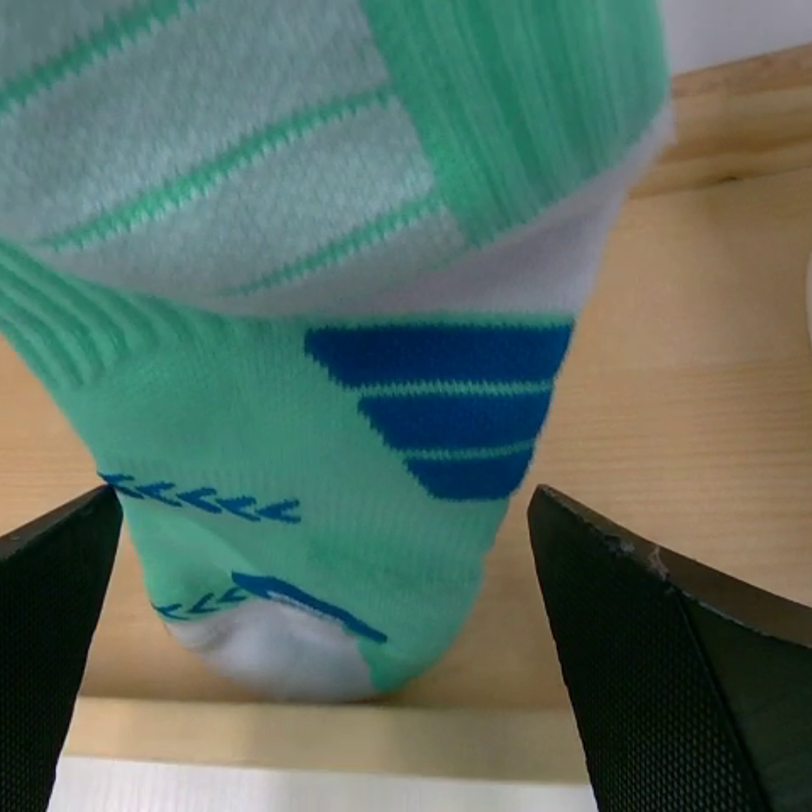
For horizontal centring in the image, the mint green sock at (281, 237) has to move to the right.
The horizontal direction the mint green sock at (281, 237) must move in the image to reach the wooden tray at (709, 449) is right.
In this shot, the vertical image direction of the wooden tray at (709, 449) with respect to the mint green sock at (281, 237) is down.
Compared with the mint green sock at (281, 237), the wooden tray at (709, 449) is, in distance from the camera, farther.
